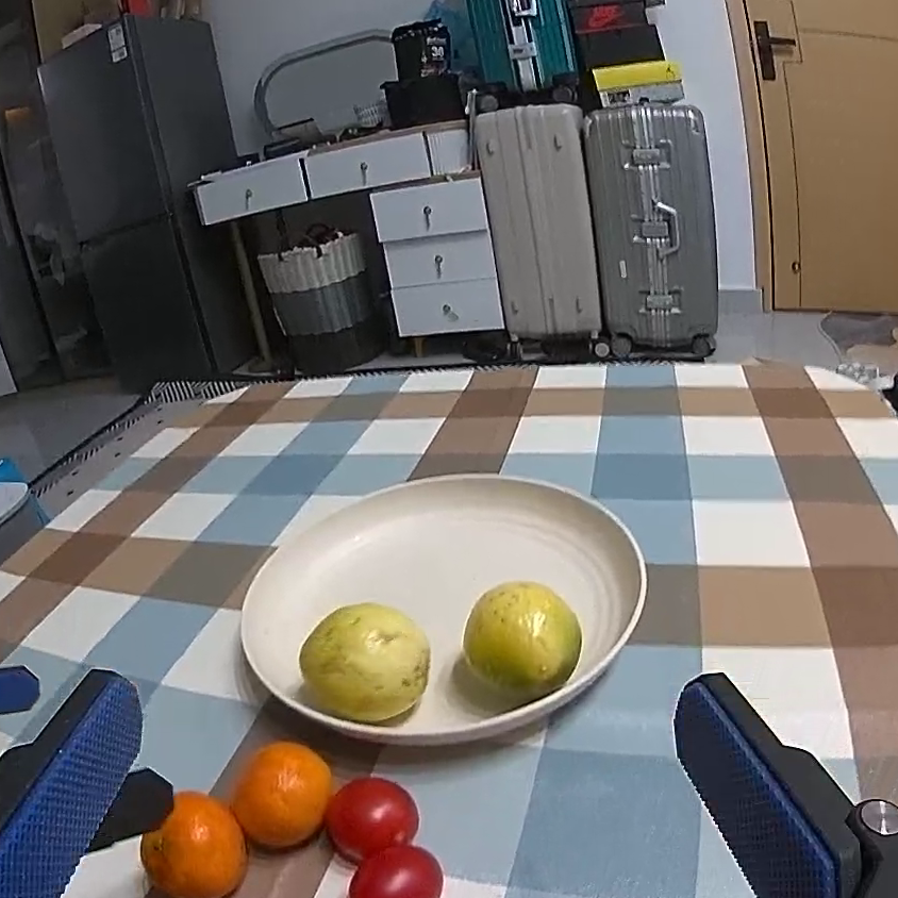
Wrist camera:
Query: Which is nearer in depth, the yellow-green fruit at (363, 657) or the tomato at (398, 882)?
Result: The tomato
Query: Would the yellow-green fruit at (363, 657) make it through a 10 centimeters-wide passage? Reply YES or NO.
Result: YES
